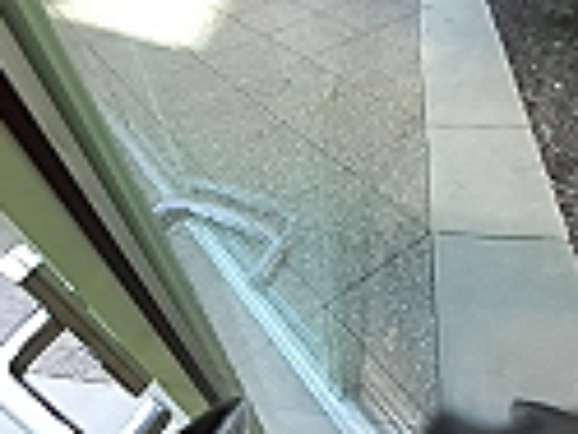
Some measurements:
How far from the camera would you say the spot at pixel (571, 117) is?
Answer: The spot at pixel (571, 117) sits about 155.1 cm away.
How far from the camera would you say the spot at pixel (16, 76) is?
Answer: The spot at pixel (16, 76) sits about 21.8 cm away.
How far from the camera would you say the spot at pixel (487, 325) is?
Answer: The spot at pixel (487, 325) sits about 110.3 cm away.
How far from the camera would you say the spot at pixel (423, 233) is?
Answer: The spot at pixel (423, 233) sits about 131.0 cm away.
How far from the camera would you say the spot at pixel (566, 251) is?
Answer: The spot at pixel (566, 251) sits about 120.6 cm away.
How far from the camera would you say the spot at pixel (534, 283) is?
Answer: The spot at pixel (534, 283) sits about 115.7 cm away.
